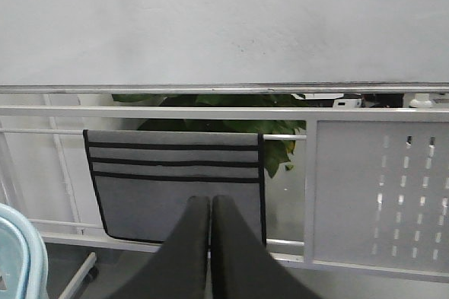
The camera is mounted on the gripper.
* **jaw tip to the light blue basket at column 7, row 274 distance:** 23.0 cm.
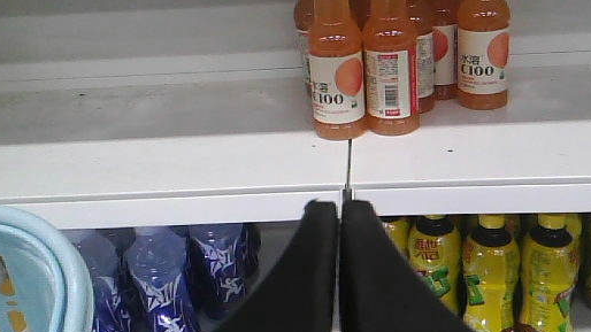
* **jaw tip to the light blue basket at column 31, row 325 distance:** 23.0 cm.
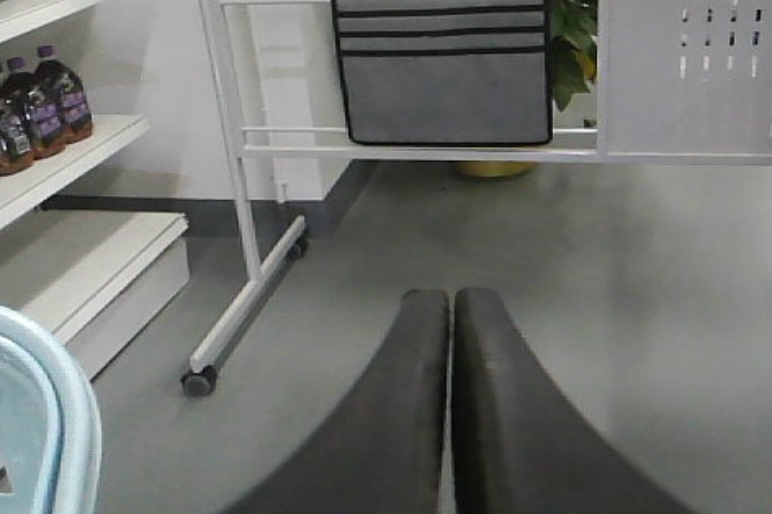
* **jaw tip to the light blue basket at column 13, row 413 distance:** 22.1 cm.
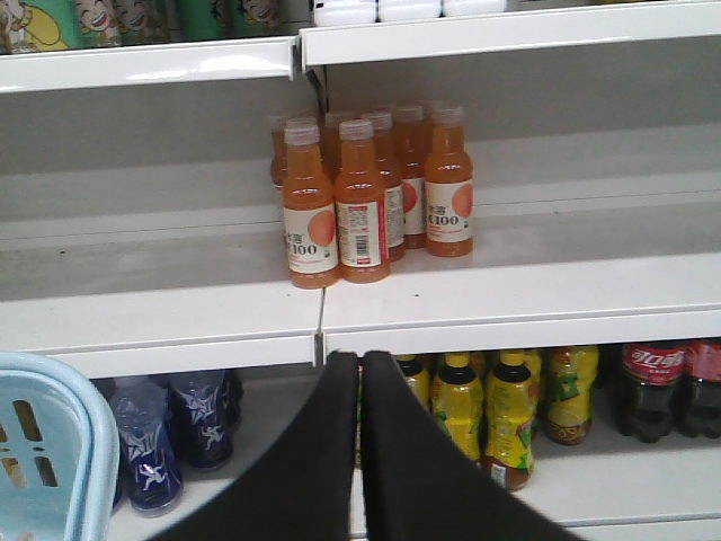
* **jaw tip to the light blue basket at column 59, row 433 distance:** 21.5 cm.
